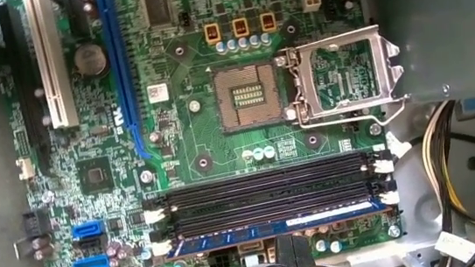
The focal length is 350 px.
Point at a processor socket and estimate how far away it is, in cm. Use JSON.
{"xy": [250, 96], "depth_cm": 22.9}
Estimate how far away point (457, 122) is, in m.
0.246
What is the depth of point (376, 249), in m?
0.249
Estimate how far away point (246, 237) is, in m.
0.202
